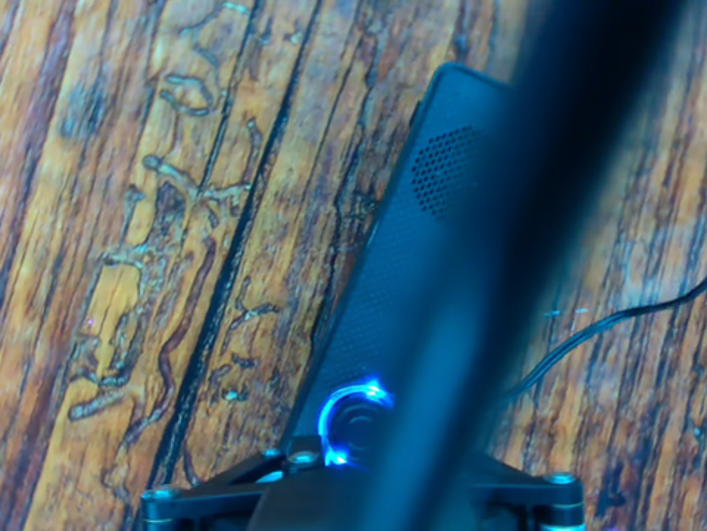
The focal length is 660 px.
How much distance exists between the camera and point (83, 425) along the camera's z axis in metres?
0.332

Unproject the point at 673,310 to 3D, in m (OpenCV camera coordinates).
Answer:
(0.167, 0.023, 0.343)

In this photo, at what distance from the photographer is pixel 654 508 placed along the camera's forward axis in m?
0.344

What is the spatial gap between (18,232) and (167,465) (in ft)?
0.446

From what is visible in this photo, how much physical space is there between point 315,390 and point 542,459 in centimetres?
12.5

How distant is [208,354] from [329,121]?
0.131m

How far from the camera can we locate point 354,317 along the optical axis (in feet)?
1.067

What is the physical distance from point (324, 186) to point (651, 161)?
6.64 inches

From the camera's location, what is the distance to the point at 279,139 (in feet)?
1.098

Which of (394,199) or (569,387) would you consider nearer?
(394,199)

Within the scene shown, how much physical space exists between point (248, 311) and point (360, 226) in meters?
0.071

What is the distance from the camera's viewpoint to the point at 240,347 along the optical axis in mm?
335

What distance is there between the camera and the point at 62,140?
1.090 ft

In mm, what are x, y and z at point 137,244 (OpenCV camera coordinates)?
(-107, -11, 332)

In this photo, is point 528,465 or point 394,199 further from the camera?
point 528,465

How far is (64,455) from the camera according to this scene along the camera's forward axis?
0.332m

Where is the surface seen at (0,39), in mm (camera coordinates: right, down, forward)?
(-171, -109, 328)

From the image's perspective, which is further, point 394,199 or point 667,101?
point 667,101

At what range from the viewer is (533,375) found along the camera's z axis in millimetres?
339

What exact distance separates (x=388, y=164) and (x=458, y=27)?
0.078 m

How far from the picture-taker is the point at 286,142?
13.19 inches
